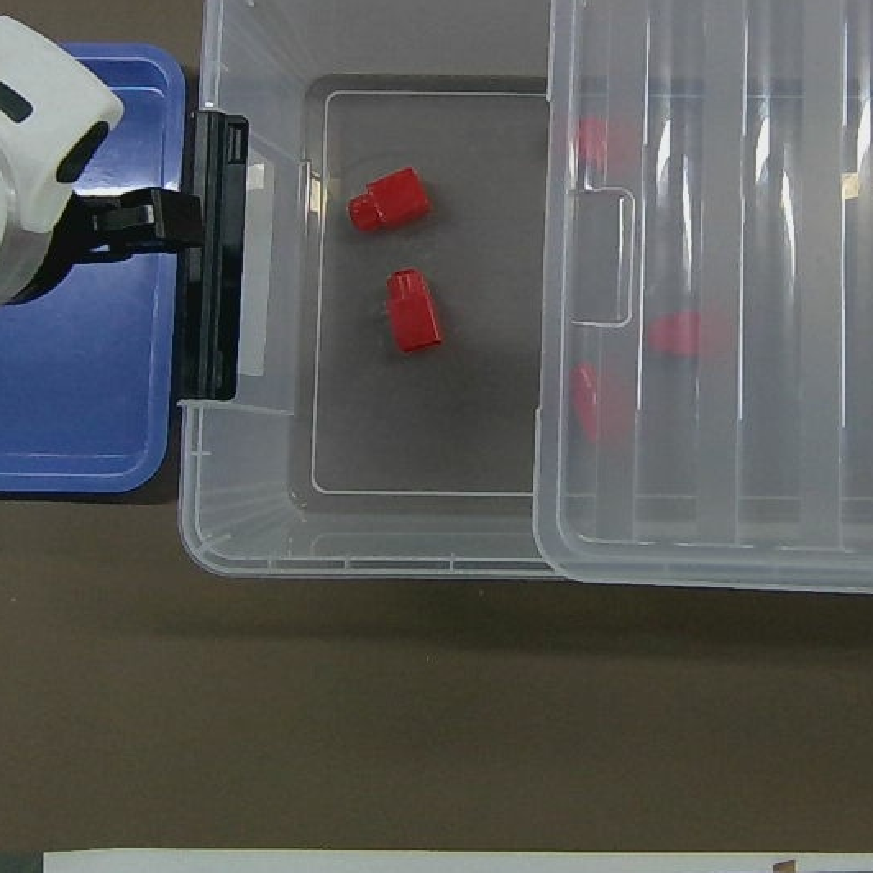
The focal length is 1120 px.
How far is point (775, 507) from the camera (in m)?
0.66
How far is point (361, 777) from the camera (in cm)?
81.7
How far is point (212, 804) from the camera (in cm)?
81.5
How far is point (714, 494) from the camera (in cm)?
66.9
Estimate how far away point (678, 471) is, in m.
0.68
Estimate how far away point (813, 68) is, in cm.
69.8
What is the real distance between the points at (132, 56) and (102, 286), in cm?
17.5
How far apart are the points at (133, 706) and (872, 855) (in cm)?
54.7
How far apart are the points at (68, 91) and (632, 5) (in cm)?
35.7
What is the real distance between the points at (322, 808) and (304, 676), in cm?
9.3
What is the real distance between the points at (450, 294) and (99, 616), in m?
0.35
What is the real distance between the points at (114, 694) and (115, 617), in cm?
5.4
